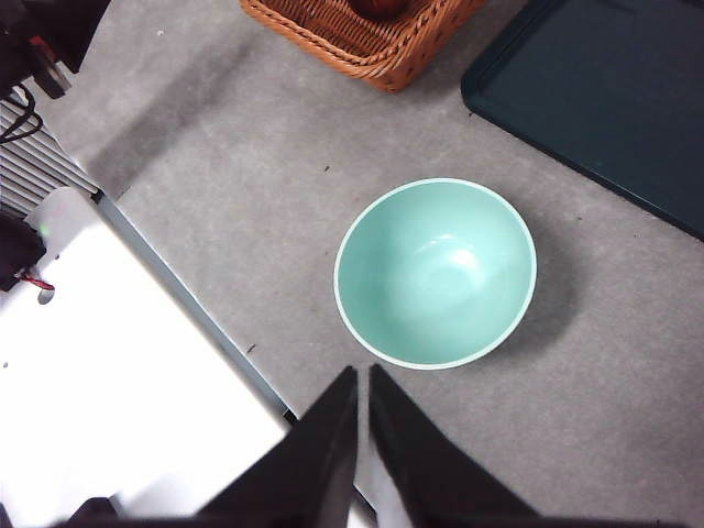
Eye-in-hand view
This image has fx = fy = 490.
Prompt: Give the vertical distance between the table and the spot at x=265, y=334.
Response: 0.0cm

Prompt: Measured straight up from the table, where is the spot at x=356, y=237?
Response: 3.8cm

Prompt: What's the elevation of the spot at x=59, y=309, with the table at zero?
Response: 0.0cm

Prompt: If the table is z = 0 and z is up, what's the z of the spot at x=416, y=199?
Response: 3.3cm

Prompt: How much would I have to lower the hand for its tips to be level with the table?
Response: 20.7cm

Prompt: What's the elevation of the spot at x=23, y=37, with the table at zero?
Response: 14.7cm

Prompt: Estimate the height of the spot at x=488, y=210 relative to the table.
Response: 3.0cm

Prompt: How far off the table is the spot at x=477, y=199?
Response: 3.5cm

